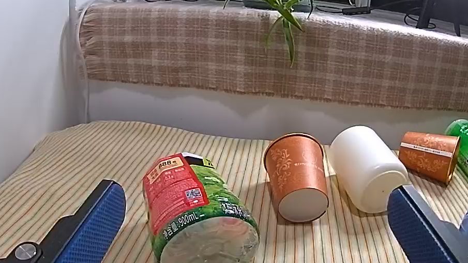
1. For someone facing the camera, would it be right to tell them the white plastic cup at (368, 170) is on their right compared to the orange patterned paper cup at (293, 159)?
No
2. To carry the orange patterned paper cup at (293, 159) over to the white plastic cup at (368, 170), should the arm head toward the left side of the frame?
No
